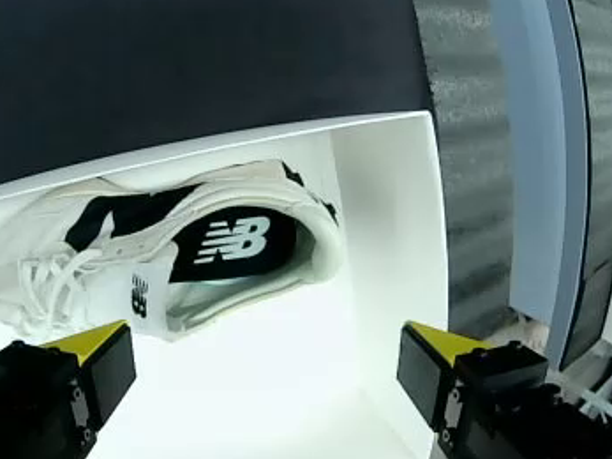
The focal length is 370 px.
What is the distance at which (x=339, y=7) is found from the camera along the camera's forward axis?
11.75 inches

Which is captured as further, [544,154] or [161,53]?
[544,154]

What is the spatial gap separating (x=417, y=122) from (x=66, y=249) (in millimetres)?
230

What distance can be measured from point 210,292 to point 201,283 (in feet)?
0.036

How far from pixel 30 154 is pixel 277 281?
0.227 m

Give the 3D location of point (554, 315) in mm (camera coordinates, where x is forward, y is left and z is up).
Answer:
(641, -521, -192)

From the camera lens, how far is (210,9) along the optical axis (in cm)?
26.3

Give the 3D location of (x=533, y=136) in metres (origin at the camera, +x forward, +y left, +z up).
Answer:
(0.599, -0.438, 0.160)

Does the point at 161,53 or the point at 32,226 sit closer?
the point at 32,226

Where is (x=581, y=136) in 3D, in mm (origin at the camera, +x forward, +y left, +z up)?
(506, -486, 141)

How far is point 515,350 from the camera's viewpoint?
8.3 cm

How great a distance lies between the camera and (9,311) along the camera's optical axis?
201mm

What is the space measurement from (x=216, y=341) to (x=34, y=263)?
181mm

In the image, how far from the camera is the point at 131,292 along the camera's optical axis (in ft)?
0.592

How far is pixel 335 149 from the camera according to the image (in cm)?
32.3

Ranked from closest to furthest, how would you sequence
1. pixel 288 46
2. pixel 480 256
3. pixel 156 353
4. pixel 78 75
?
pixel 78 75, pixel 288 46, pixel 156 353, pixel 480 256

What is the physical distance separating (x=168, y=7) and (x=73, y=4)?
8.6 centimetres

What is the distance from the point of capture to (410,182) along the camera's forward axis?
0.227 meters

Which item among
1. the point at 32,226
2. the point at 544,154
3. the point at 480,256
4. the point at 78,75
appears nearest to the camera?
the point at 32,226

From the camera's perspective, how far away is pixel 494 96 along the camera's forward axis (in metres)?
0.382

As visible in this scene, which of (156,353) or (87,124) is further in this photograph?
(156,353)

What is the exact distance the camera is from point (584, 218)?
54.0cm

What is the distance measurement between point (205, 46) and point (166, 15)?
1.74 inches
